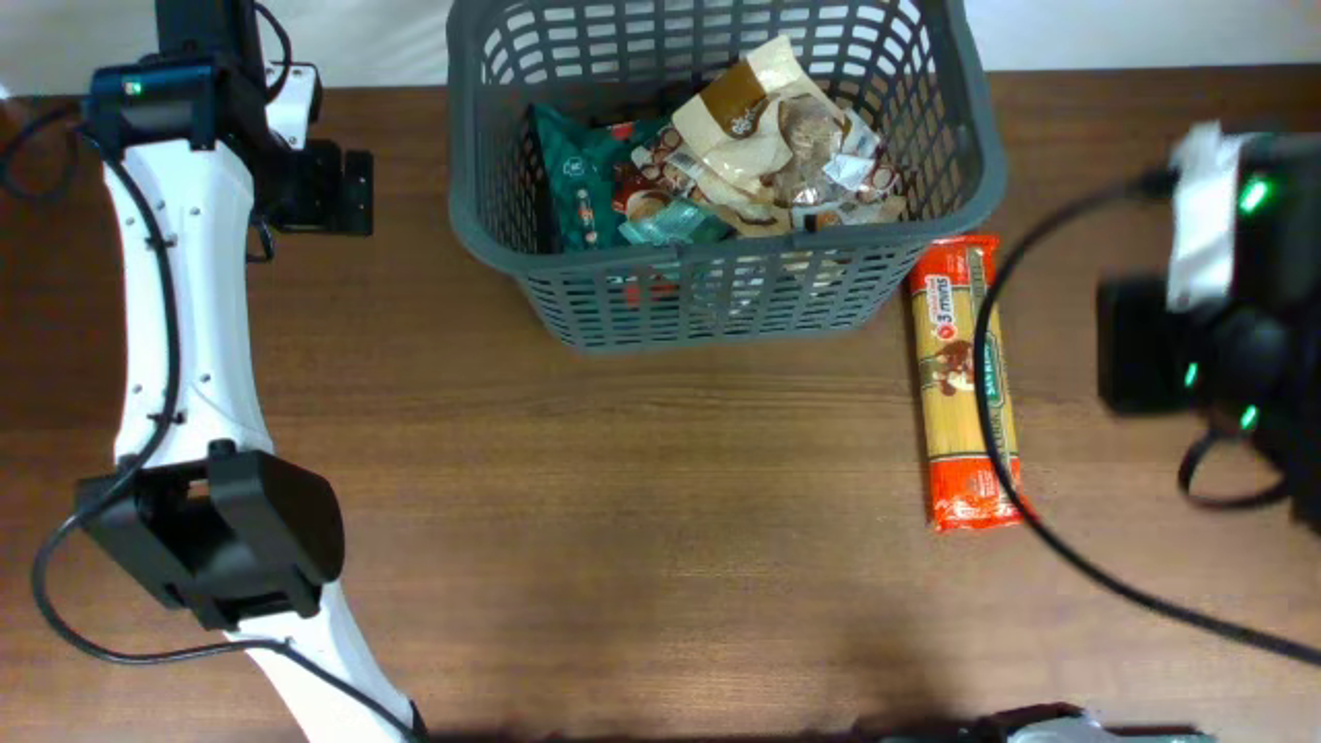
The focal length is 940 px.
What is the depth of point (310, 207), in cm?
70.2
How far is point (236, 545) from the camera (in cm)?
51.2
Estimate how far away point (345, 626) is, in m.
0.615
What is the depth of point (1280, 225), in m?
0.345
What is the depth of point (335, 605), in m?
0.594
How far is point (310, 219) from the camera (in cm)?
70.1
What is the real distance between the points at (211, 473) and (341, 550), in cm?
11.9
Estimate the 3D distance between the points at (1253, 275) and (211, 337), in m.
0.476
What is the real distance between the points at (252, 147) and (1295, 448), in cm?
54.9
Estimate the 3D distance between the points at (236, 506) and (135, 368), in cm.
9.1
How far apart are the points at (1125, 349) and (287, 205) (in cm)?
55.9
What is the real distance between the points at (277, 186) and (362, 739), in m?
0.383
